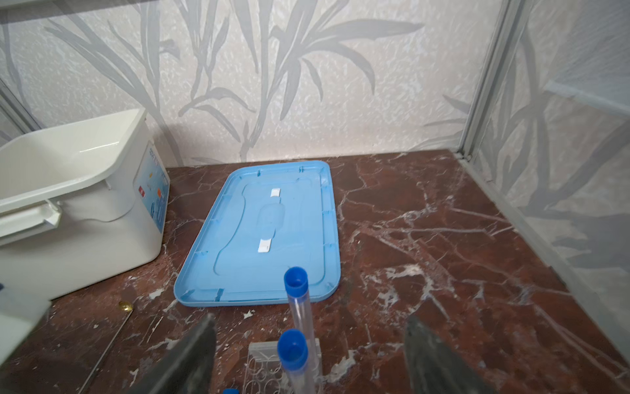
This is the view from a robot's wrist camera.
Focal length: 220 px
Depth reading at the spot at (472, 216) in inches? 15.0 inches
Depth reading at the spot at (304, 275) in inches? 5.7 inches
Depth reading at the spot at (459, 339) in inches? 9.9 inches
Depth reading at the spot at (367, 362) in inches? 9.6 inches
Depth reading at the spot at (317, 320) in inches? 11.2 inches
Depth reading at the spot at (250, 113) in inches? 23.2 inches
